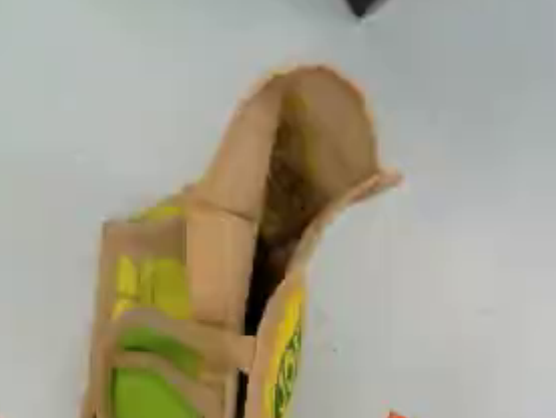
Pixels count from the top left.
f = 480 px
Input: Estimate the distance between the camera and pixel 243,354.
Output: ~26.6 cm.
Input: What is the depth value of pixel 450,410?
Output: ~61.2 cm.
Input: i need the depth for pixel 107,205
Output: ~56.1 cm.
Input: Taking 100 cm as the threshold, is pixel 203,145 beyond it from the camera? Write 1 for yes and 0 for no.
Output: 0
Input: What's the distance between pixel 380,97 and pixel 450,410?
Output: ~39.9 cm.
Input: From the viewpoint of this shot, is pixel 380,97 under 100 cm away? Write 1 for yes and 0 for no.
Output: 1
